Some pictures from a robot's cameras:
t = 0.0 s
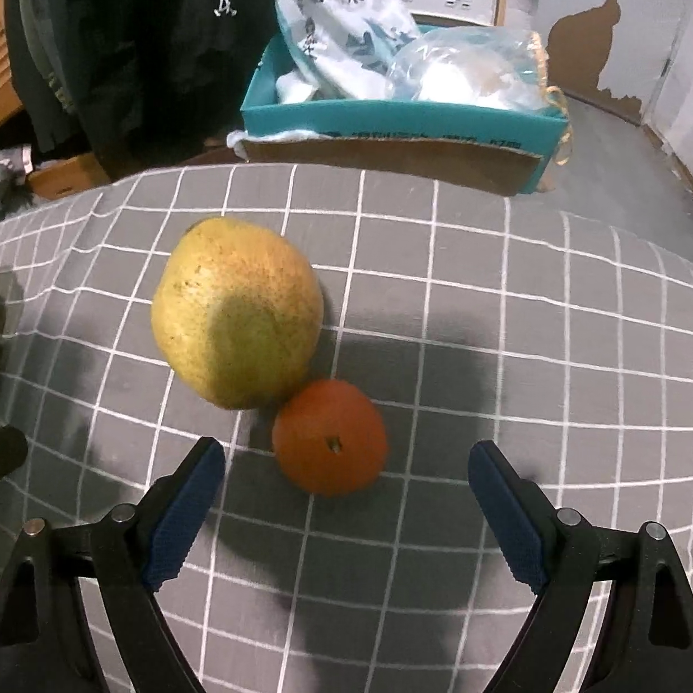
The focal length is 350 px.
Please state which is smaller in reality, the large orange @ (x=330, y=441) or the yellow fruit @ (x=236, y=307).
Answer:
The large orange
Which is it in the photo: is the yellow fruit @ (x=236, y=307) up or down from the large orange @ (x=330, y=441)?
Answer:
Up
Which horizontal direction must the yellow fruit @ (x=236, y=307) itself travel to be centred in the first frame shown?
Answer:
Right
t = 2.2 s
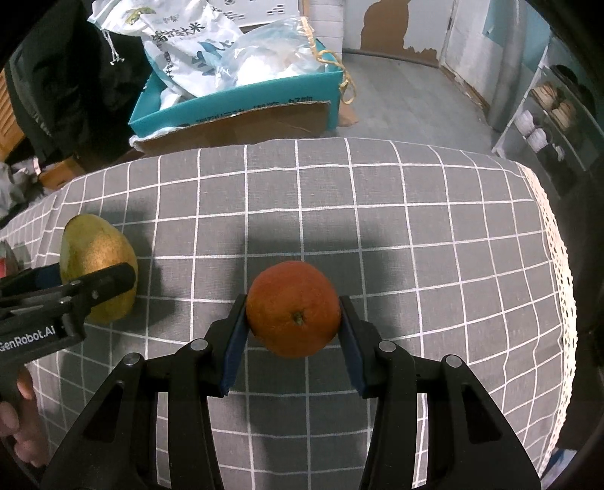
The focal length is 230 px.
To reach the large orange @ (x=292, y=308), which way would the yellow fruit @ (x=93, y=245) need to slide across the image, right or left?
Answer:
Right
